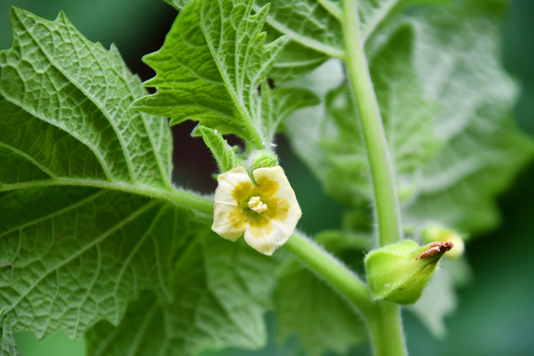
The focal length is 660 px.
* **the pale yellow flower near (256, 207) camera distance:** 11.2 centimeters.
